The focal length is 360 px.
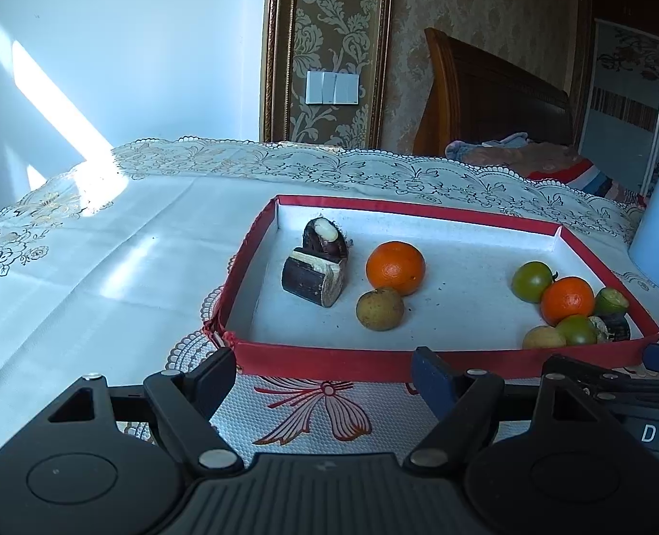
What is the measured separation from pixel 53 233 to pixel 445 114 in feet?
3.871

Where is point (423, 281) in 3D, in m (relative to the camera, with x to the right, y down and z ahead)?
(0.077, 0.011, 0.287)

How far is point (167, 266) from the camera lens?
274 mm

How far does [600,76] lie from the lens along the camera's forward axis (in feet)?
7.796

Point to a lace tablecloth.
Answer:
[88,260]

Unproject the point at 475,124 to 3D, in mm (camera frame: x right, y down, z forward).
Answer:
(561, -550, 1224)

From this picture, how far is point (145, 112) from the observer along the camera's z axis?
0.704m

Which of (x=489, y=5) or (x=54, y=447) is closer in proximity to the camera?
(x=54, y=447)

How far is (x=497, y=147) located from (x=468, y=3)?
651 millimetres

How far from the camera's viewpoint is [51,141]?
589 millimetres

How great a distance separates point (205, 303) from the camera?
0.789ft

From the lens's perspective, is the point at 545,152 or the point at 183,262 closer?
the point at 183,262

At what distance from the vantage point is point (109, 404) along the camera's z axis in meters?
0.073

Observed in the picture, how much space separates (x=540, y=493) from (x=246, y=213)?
361 mm

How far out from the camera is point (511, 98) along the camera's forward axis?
1396 millimetres

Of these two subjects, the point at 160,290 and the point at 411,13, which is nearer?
the point at 160,290

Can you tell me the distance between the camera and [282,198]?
1.077 ft

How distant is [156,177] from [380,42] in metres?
0.812

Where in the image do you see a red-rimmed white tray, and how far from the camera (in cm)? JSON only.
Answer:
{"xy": [329, 364], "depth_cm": 17.6}

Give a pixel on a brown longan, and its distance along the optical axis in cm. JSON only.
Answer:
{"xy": [380, 309], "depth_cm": 22.2}
